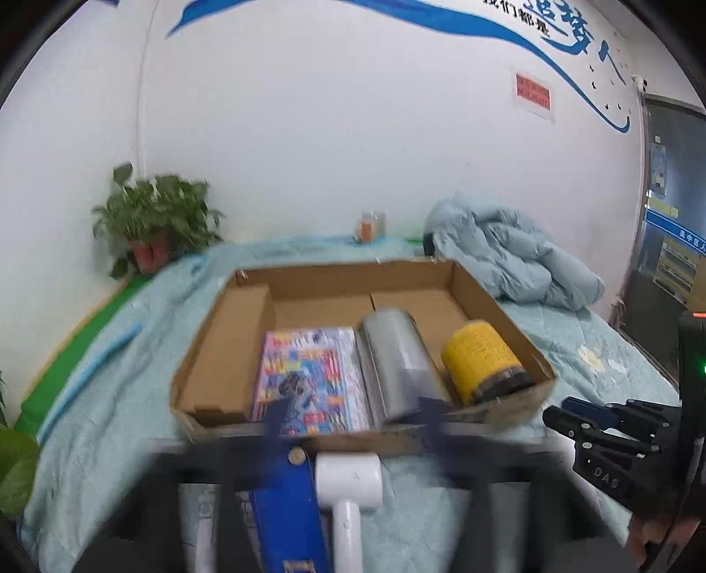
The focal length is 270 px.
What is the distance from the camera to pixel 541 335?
0.407 metres

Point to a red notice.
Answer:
[533,91]

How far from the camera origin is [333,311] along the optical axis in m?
0.499

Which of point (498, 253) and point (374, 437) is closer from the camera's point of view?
point (374, 437)

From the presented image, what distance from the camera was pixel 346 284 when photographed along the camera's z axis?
1.730 feet

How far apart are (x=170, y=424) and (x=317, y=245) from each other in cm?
66.4

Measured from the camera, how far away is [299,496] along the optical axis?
187 millimetres

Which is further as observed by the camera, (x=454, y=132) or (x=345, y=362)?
(x=454, y=132)

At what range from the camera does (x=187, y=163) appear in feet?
2.361

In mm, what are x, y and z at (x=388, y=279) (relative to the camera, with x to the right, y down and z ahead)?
(70, -53, 532)

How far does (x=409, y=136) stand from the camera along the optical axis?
81.5 cm

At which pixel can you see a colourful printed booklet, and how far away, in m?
(308, 375), 0.319 m

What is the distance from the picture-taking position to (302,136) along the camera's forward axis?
0.763 metres

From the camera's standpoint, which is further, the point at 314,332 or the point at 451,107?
the point at 451,107

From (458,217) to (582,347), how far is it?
39.9 cm

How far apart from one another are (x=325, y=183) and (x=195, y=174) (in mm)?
471

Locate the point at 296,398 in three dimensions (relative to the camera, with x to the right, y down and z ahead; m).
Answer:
(-0.063, 0.103, 0.287)

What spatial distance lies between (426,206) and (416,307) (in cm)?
61.4

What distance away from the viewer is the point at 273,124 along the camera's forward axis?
72.3 centimetres
